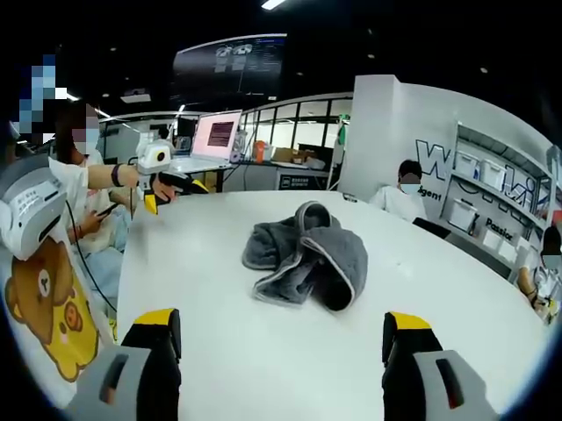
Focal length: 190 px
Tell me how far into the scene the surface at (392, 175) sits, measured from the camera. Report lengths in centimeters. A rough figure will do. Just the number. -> 212
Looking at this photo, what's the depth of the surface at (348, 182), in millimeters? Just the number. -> 2656
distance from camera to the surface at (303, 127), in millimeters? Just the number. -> 4106
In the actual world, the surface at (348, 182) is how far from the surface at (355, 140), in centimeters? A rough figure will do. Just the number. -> 68
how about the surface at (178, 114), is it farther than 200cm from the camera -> Yes.
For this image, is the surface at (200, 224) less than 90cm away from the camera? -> Yes.
